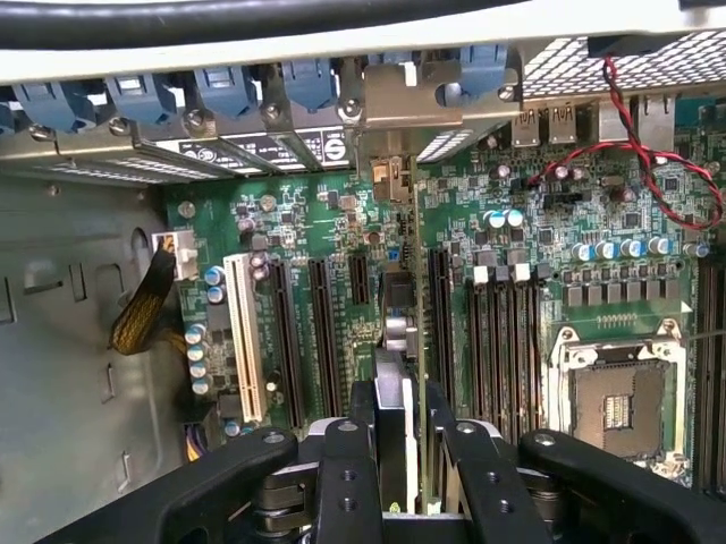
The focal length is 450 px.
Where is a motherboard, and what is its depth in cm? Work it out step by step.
Location: (548, 300)
Edge pixels: (199, 271), (701, 321)
Span in the image = sqrt((701 - 199)^2 + (321 - 271)^2) = 504 px
Actual span: about 27.0 cm
Distance from the camera = focal length * actual span / span in the image = 450 * 27.0 / 504 = 24.1 cm
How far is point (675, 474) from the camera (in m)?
0.246
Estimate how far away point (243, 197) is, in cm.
22.7
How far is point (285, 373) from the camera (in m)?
0.232
